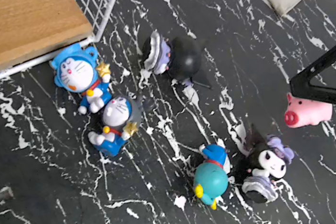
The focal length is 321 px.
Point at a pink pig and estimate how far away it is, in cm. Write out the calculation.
Location: (306, 113)
Edges: (286, 109), (328, 120)
Span in the image = √((328 − 286)² + (120 − 109)²) = 43 px
Real span ≈ 3.6 cm
Depth = focal length × real span / span in the image = 321 × 3.6 / 43 = 26.9 cm
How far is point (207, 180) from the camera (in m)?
0.26
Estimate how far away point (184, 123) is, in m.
0.29
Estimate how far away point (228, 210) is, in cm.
28.7
